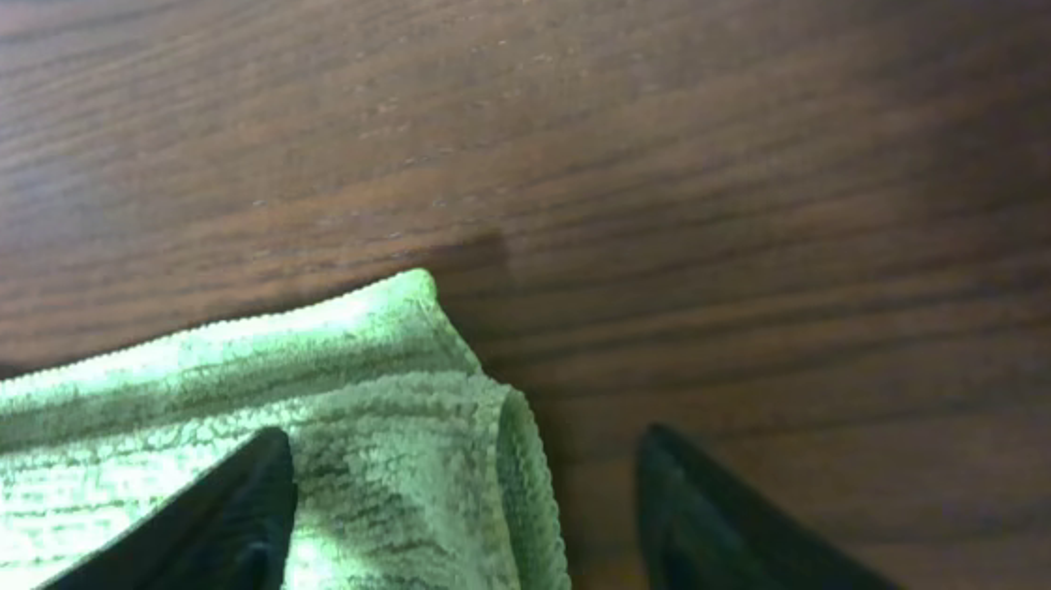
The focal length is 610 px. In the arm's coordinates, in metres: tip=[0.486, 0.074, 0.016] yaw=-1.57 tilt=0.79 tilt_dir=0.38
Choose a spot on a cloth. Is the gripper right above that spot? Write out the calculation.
Cloth: at (19, 467)
Going straight down, the gripper lands at: (456, 473)
Offset right in the picture ≈ -0.100 m
Offset up in the picture ≈ -0.002 m
Picture right, in the arm's axes = (cos(yaw), sin(yaw)) = (cos(-1.57), sin(-1.57)) = (0.001, -1.000)
Picture up, in the arm's axes = (-sin(yaw), cos(yaw)) = (1.000, 0.001)
Move = offset right * picture right + offset up * picture up = -0.100 * (0.001, -1.000) + (-0.002) * (1.000, 0.001) = (-0.002, 0.100) m
New position = tip + move = (0.486, 0.074) + (-0.002, 0.100) = (0.484, 0.174) m
Length of the move = sqrt((-0.002)^2 + 0.100^2) = 0.100 m
Lined up (within 0.02 m)? 0.100 >= 0.02, so no
